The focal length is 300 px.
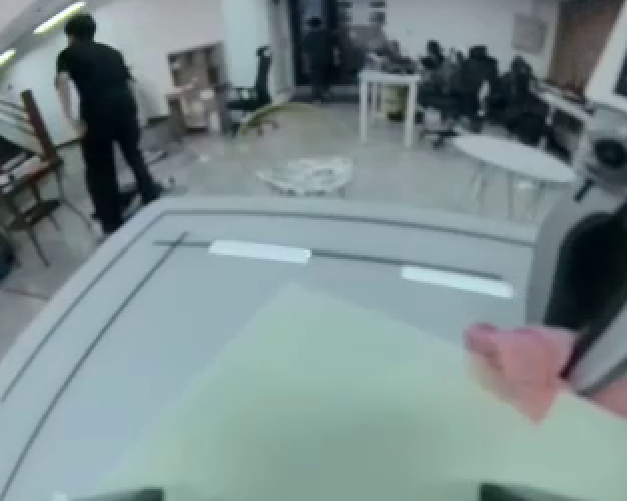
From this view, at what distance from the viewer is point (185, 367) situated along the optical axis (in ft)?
0.675

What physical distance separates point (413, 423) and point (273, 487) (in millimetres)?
55

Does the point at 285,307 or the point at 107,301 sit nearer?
the point at 285,307

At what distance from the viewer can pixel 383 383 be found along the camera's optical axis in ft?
0.342

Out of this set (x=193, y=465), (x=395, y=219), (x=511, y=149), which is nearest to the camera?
(x=193, y=465)

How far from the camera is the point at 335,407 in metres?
0.097

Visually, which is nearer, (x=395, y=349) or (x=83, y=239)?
(x=395, y=349)

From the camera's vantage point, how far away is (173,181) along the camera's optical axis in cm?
276.3

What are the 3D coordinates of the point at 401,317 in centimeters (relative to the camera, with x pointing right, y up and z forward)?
(7.2, -5.2, 23.6)

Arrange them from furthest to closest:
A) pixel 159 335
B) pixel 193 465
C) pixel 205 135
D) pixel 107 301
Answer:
pixel 205 135, pixel 107 301, pixel 159 335, pixel 193 465

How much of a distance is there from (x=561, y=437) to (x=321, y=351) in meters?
0.108

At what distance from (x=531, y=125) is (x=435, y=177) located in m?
2.015

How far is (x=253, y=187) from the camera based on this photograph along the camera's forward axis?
8.464ft

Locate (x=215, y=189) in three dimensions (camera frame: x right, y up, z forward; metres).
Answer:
(-0.833, 0.545, 2.631)

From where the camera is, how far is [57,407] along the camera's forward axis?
0.178 meters

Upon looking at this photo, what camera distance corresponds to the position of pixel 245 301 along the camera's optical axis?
263 millimetres

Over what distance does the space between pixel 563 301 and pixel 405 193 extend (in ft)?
7.736

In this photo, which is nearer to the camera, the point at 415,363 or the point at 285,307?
the point at 415,363

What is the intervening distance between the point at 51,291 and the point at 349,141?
125.09 inches

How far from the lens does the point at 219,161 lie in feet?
10.672

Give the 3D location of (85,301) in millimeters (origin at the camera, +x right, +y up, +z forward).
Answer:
(-248, -41, 285)

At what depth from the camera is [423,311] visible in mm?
241

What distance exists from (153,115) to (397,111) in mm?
3479
